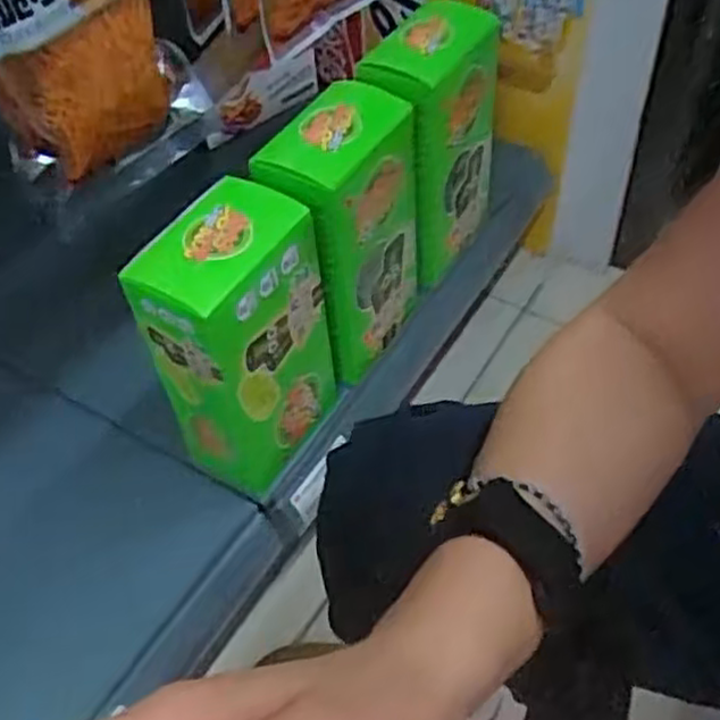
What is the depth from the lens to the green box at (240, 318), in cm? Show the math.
Opposite edges: (186, 208), (287, 463)
Actual span across the view ~ 21.5 cm
Span in pixels = sqrt((287 - 186)**2 + (463 - 208)**2) = 274 px
Focal length ~ 830 px
Distance from the camera = focal length * actual span / span in pixels = 830 * 21.5 / 274 = 65.1 cm
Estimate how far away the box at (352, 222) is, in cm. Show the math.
Opposite edges: (354, 80), (344, 384)
Actual span across the view ~ 26.1 cm
Span in pixels = sqrt((354 - 344)**2 + (384 - 80)**2) = 304 px
Distance from the camera = focal length * actual span / span in pixels = 830 * 26.1 / 304 = 71.3 cm
